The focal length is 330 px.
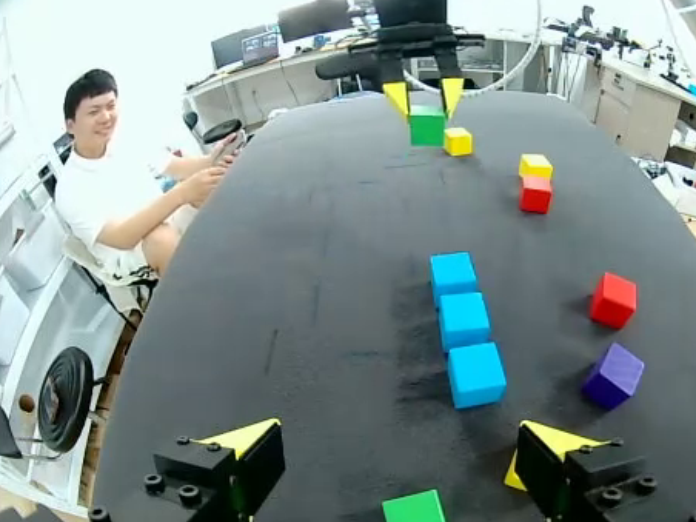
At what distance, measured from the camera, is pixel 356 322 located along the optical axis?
0.253m

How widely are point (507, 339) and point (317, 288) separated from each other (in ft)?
0.541

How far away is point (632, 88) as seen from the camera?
3.536 feet

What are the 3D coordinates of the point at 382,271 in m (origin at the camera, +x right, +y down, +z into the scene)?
(0.031, 0.009, 0.286)

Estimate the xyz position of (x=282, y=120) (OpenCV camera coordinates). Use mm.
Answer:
(-153, -314, 669)

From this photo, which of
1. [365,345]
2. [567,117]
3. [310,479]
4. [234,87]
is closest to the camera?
[310,479]

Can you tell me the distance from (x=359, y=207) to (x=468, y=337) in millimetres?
208

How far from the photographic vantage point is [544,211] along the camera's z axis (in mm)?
297

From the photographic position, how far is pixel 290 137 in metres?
0.574

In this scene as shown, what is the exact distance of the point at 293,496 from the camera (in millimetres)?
165

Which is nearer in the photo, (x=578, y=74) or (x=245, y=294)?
(x=245, y=294)

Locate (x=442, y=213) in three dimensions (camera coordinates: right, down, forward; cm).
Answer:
(9.7, -5.2, 32.8)

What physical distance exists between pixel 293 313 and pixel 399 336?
0.309 feet

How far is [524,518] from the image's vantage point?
0.404ft

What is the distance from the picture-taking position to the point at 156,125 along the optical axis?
6.283 feet

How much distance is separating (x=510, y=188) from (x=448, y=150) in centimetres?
11.0

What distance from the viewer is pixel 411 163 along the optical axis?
1.352 ft

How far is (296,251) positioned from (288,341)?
106 millimetres

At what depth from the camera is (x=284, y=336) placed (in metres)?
0.258

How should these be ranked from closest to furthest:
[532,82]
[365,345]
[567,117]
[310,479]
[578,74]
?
[310,479]
[365,345]
[567,117]
[578,74]
[532,82]

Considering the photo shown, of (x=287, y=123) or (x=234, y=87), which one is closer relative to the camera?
(x=287, y=123)

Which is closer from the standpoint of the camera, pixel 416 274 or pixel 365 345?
pixel 365 345

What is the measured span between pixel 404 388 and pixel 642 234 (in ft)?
1.054
